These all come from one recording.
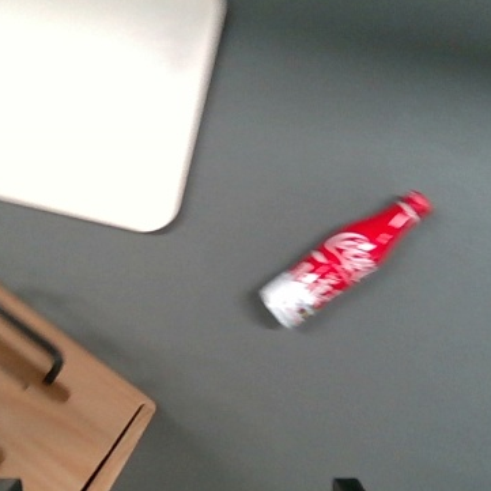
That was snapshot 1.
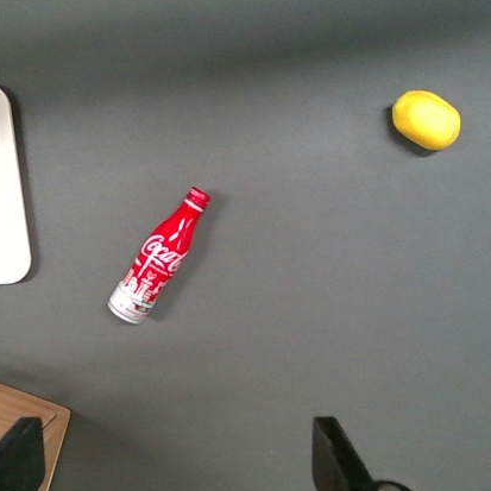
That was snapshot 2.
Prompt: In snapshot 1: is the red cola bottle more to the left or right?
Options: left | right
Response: right

